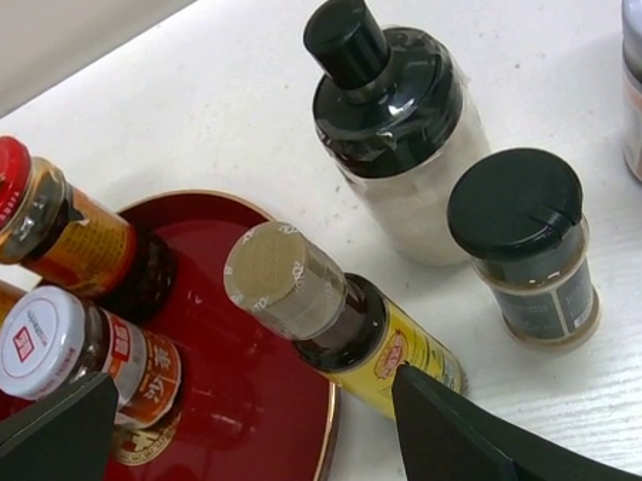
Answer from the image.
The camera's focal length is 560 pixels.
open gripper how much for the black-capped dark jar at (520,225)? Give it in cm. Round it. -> It's about 4 centimetres across.
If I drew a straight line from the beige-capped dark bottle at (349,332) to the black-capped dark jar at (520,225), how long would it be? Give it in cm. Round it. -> Roughly 6 centimetres in a straight line.
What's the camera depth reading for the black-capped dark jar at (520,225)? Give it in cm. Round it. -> The depth is 17 centimetres.
